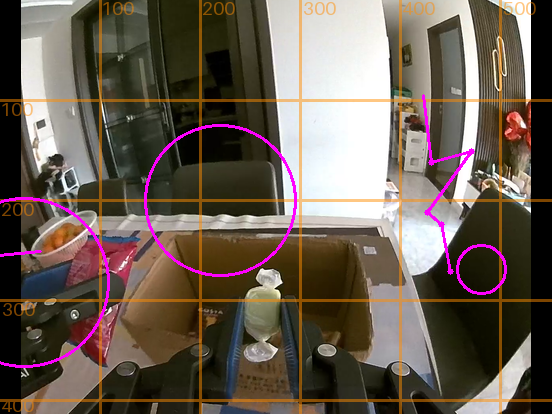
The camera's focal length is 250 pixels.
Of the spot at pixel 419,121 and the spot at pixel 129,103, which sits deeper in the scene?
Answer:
the spot at pixel 419,121
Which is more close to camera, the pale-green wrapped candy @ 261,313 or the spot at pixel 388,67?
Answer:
the pale-green wrapped candy @ 261,313
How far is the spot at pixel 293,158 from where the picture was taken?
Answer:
roughly 1.34 m
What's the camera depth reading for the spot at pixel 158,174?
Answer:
roughly 1.71 m
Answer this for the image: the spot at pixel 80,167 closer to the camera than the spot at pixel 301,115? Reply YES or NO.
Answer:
NO
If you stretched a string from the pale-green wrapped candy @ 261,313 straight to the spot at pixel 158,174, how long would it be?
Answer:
roughly 1.85 m
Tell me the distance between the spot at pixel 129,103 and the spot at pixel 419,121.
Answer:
roughly 3.44 m
